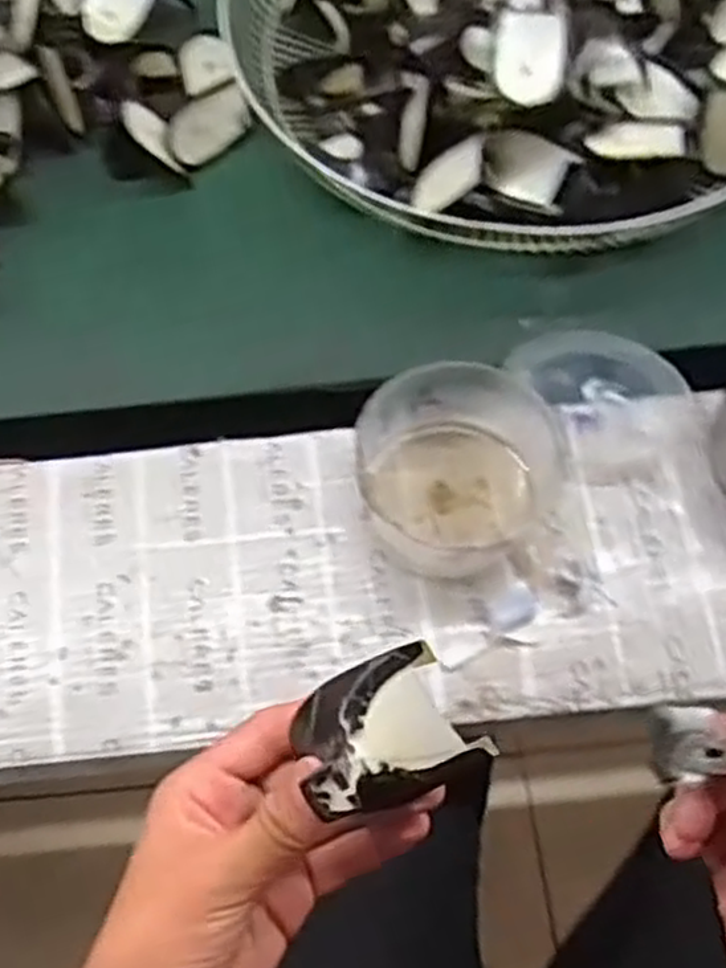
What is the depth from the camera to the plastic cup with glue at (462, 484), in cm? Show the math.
Opposite edges: (458, 361), (458, 580)
Real size across the line of sight ≈ 12.9 cm
Apparent size = 580 − 361 = 219 px
Focal length ≈ 950 px
Distance from the camera = focal length × real size / apparent size = 950 × 12.9 / 219 = 56.0 cm
